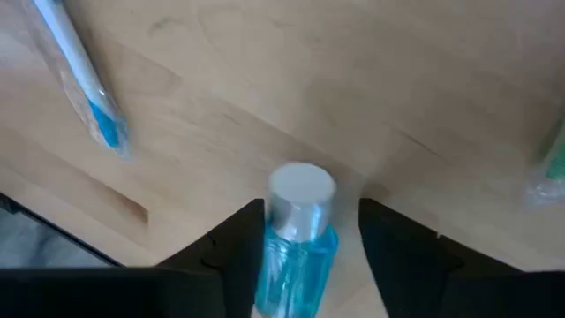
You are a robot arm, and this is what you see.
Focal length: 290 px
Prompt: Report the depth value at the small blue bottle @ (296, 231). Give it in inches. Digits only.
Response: 4.0

